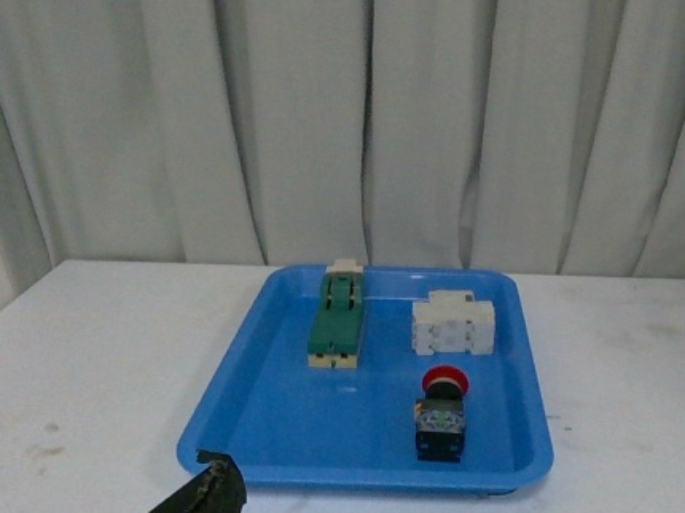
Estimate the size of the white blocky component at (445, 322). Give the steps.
Real size ~ 7.5 cm
Edges: (413, 322), (494, 322)
Apparent size = 494 - 413 = 81 px
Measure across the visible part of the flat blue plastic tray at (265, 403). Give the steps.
Real size ~ 26.0 cm
Edges: (217, 372), (537, 385)
Apparent size = sqrt((537 - 217)**2 + (385 - 372)**2) = 320 px
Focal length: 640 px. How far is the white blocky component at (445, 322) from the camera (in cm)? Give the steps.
Distance = focal length * real size / apparent size = 640 * 7.5 / 81 = 59.3 cm
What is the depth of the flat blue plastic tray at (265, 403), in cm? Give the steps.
Distance = focal length * real size / apparent size = 640 * 26.0 / 320 = 52.0 cm
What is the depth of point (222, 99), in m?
0.636
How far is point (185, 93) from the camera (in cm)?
63.1
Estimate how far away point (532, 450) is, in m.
0.453
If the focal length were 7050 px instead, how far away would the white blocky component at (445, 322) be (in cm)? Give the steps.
Distance = focal length * real size / apparent size = 7050 * 7.5 / 81 = 652.8 cm
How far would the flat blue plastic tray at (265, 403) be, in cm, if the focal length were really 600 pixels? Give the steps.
Distance = focal length * real size / apparent size = 600 * 26.0 / 320 = 48.8 cm
